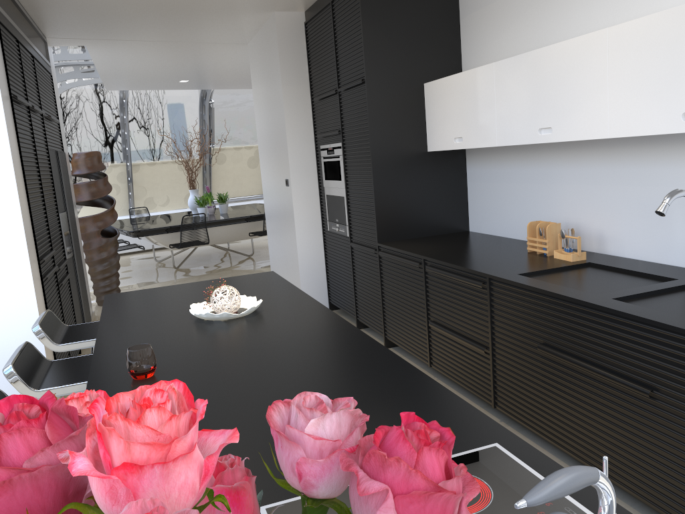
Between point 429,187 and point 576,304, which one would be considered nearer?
point 576,304

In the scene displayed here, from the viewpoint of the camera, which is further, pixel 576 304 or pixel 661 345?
pixel 576 304

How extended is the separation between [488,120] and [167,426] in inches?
151

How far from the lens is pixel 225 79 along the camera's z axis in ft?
31.2

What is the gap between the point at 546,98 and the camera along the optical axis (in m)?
3.26

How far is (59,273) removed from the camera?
4.77 m

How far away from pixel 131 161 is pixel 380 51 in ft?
26.4

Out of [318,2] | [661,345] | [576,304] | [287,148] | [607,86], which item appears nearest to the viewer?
[661,345]

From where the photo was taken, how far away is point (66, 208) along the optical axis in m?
5.48

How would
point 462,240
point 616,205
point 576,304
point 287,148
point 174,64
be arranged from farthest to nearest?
point 174,64 > point 287,148 > point 462,240 > point 616,205 > point 576,304

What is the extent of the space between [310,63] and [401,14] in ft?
4.59

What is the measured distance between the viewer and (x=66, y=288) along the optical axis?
497cm

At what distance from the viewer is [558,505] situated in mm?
1121

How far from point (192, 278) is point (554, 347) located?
647 centimetres

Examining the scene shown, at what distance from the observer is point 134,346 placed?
204 cm

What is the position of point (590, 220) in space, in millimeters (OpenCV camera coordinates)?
(1482, -218, 3547)

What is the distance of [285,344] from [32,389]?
1.00 m

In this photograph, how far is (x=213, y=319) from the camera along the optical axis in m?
2.66

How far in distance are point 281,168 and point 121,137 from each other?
6439mm

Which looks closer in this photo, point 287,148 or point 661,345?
point 661,345

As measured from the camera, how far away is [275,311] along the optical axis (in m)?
2.75

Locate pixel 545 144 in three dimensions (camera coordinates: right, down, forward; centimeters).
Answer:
(131, -73, 383)

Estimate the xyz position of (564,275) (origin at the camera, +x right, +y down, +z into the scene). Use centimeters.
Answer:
(115, 10, 308)
